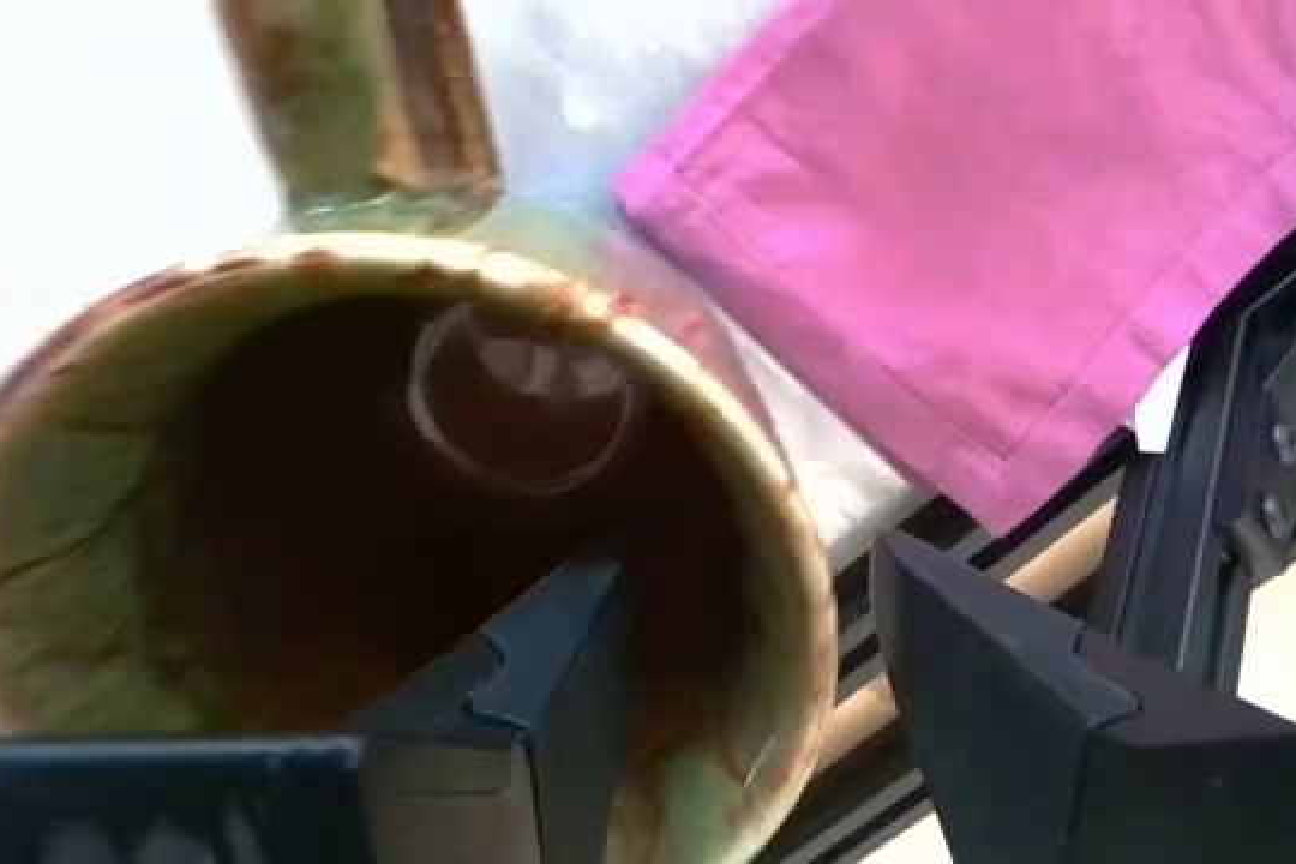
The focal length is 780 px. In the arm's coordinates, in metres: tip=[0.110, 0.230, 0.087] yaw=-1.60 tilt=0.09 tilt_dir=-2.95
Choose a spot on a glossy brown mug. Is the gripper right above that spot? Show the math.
Glossy brown mug: at (368, 502)
Where the gripper would land: (775, 566)
Error right in the image ~ -0.084 m
Error up in the image ~ -0.026 m (measured in the arm's xy plane; from this camera angle, the point appears above the landing spot)
Image right, in the arm's axes = (cos(yaw), sin(yaw)) = (cos(-1.60), sin(-1.60)) = (-0.029, -1.000)
Image up, in the arm's axes = (-sin(yaw), cos(yaw)) = (1.000, -0.029)
Move = error right * image right + error up * image up = -0.084 * (-0.029, -1.000) + (-0.026) * (1.000, -0.029) = (-0.024, 0.085) m
Goal = tip + move = (0.110, 0.230) + (-0.024, 0.085) = (0.086, 0.315) m
Distance to move = sqrt((-0.024)**2 + 0.085**2) = 0.088 m
Lined up (within 0.02 m)? 0.088 >= 0.02, so no
